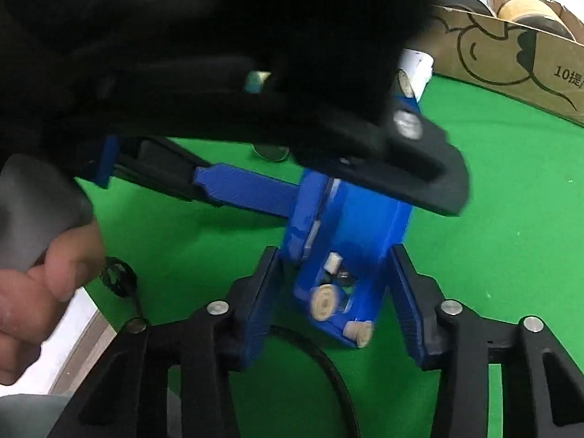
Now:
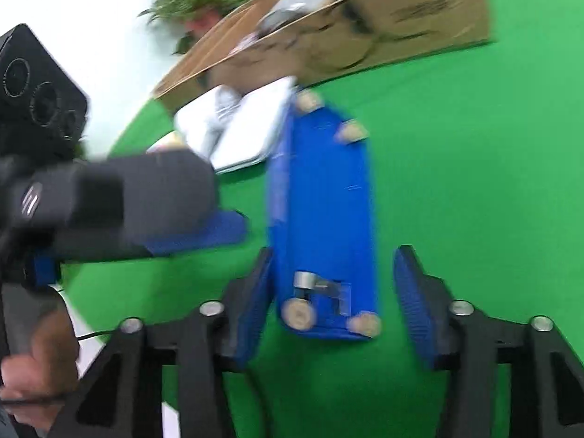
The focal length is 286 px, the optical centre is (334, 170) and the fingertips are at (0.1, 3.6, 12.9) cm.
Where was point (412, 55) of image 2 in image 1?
[543, 106]
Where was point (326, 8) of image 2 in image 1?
[510, 23]
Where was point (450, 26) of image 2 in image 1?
[582, 104]
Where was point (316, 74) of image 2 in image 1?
[456, 69]
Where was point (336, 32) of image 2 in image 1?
[504, 48]
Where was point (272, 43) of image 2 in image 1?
[442, 17]
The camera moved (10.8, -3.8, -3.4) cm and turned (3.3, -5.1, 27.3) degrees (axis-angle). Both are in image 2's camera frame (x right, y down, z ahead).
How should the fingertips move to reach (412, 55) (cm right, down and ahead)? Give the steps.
Same point in image 1: (543, 106)
Lens distortion: too large to triangulate
Estimated depth ≈ 25.1 cm
Right of the camera ≈ 7.5 cm
Down from the camera ≈ -11.1 cm
Offset = (right, down, depth) - fingertips = (7.5, -11.1, 25.1) - (0.1, 3.6, 12.9) = (7.4, -14.7, 12.2) cm
Would closing now pinch that exact spot? no
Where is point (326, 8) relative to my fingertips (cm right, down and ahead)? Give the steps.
Same point in image 1: (510, 23)
Lens distortion: too large to triangulate
Estimated depth ≈ 23.0 cm
Right of the camera ≈ -0.7 cm
Down from the camera ≈ -14.8 cm
Offset = (right, down, depth) - fingertips = (-0.7, -14.8, 23.0) - (0.1, 3.6, 12.9) = (-0.8, -18.4, 10.1) cm
Would closing now pinch that exact spot? no
